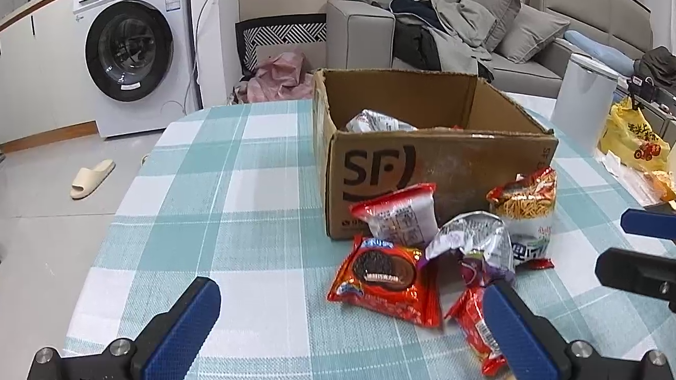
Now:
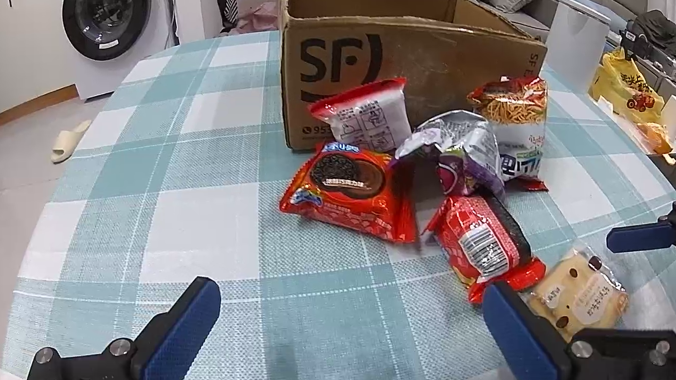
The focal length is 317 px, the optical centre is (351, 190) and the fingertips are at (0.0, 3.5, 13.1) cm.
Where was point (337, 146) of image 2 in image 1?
[375, 242]
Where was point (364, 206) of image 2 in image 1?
[398, 297]
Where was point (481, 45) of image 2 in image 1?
[499, 147]
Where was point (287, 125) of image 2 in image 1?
[328, 218]
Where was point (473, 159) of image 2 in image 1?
[490, 264]
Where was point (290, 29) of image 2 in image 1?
[336, 141]
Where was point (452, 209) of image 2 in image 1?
[471, 299]
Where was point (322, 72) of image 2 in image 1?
[362, 177]
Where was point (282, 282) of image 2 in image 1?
[330, 359]
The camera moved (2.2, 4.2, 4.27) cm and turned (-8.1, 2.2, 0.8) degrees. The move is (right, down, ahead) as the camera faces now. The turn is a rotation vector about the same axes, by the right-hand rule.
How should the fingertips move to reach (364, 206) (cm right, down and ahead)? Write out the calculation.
In image 1: (398, 297)
Lens distortion: too large to triangulate
Estimated depth ≈ 21.8 cm
Right of the camera = (x − centre x) × depth / focal length = (364 − 351) × 21.8 / 317 = 0.9 cm
Down from the camera = (y − centre y) × depth / focal length = (206 − 190) × 21.8 / 317 = 1.1 cm
From the fingertips = (right, down, depth) − fingertips = (0.9, 1.1, 21.8) − (0.0, 3.5, 13.1) = (0.9, -2.4, 8.7) cm
Between the fingers? no
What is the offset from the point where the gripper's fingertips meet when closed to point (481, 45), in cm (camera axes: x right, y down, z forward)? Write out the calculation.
In image 1: (499, 147)
Lens distortion: too large to triangulate
Estimated depth ≈ 23.6 cm
Right of the camera ≈ 11.3 cm
Down from the camera ≈ -12.5 cm
From the fingertips = (right, down, depth) − fingertips = (11.3, -12.5, 23.6) − (0.0, 3.5, 13.1) = (11.3, -16.0, 10.5) cm
Between the fingers? no
